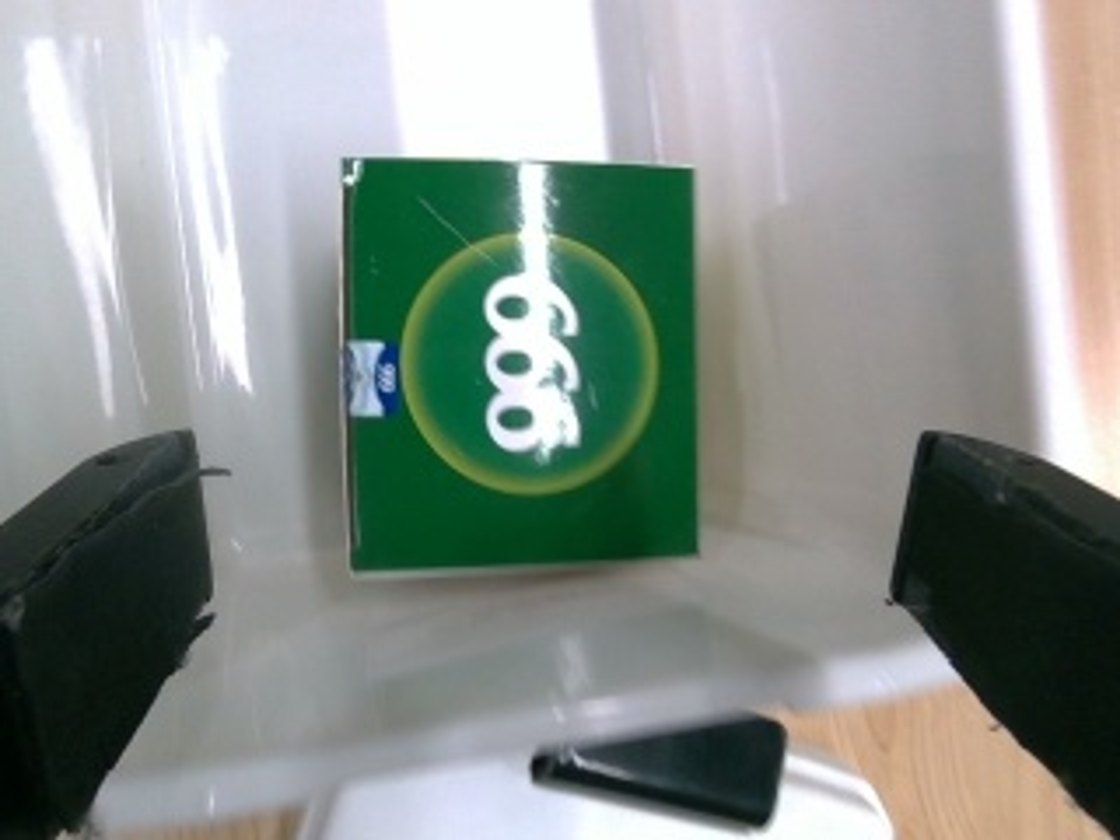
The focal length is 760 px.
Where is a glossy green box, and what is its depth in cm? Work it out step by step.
Location: (519, 302)
Edges: (516, 164), (523, 566)
Span in pixels = sqrt((523 - 516)^2 + (566 - 164)^2) = 402 px
Actual span ≈ 8.2 cm
Distance from the camera = focal length * actual span / span in pixels = 760 * 8.2 / 402 = 15.5 cm
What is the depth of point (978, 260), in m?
0.260
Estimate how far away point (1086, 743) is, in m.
0.068
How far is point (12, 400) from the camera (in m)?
0.222
